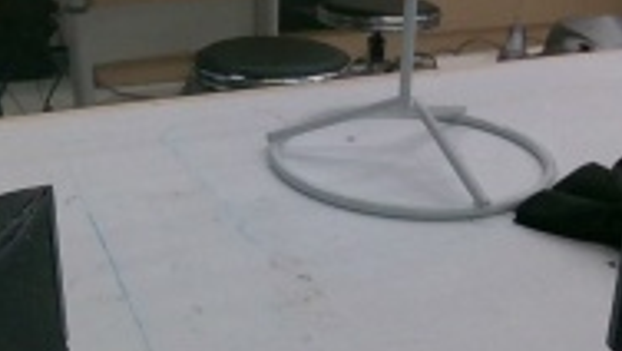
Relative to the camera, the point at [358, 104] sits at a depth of 17.5 inches.
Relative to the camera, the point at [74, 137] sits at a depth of 14.9 inches.
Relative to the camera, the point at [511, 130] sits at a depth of 15.4 inches.
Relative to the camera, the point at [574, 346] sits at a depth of 8.9 inches.
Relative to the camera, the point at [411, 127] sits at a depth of 16.1 inches.
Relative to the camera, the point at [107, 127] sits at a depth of 15.5 inches.
